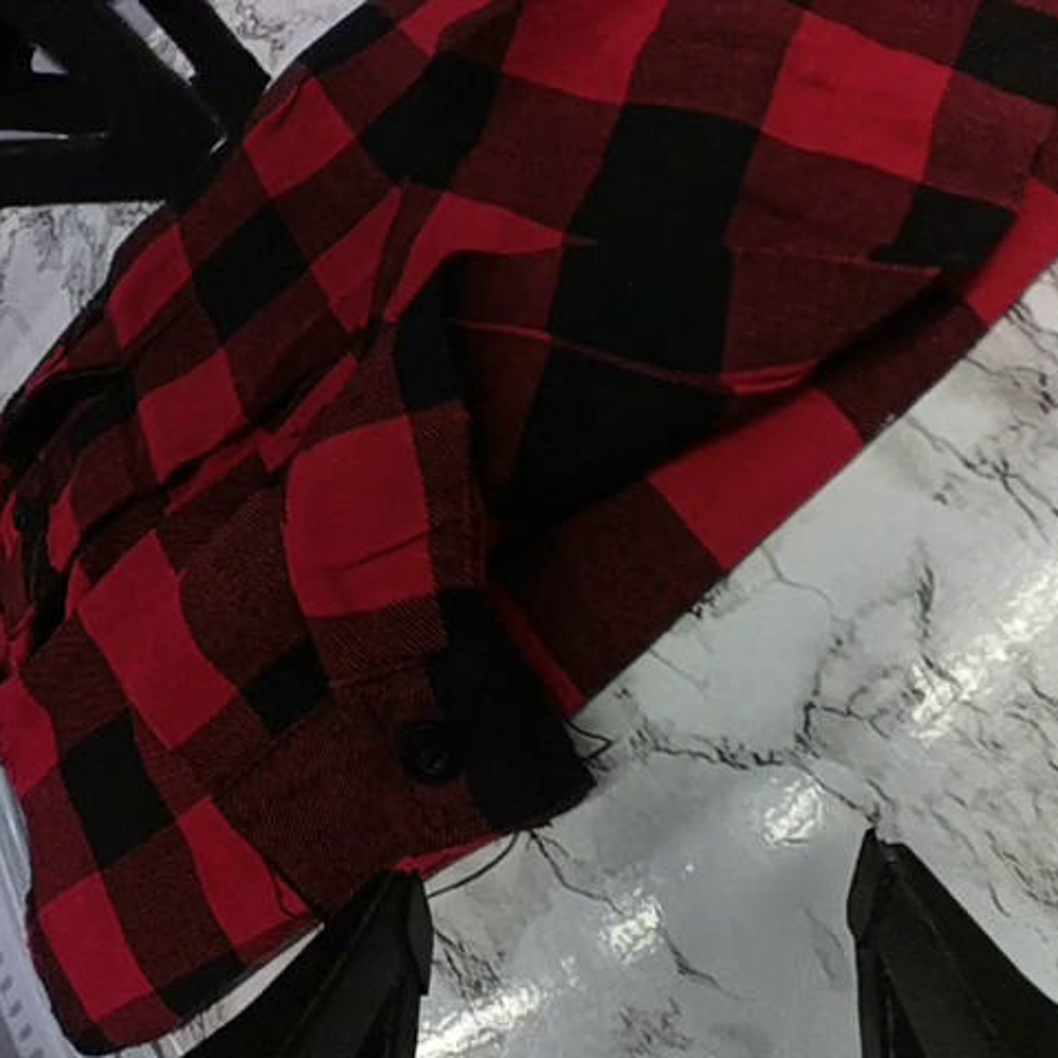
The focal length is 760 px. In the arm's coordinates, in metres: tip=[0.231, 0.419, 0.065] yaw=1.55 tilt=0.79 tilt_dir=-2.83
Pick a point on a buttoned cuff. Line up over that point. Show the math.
Buttoned cuff: at (430, 750)
Where the gripper would land: (705, 852)
Error right in the picture ≈ -0.049 m
Error up in the picture ≈ 0.021 m
Picture right, in the arm's axes = (cos(yaw), sin(yaw)) = (cos(1.55), sin(1.55)) = (0.021, 1.000)
Picture up, in the arm's axes = (-sin(yaw), cos(yaw)) = (-1.000, 0.021)
Move = error right * picture right + error up * picture up = -0.049 * (0.021, 1.000) + 0.021 * (-1.000, 0.021) = (-0.022, -0.049) m
Target = tip + move = (0.231, 0.419) + (-0.022, -0.049) = (0.209, 0.370) m
Length of the move = sqrt((-0.022)^2 + (-0.049)^2) = 0.054 m
Lined up before moving (within 0.02 m)? 0.054 >= 0.02, so no
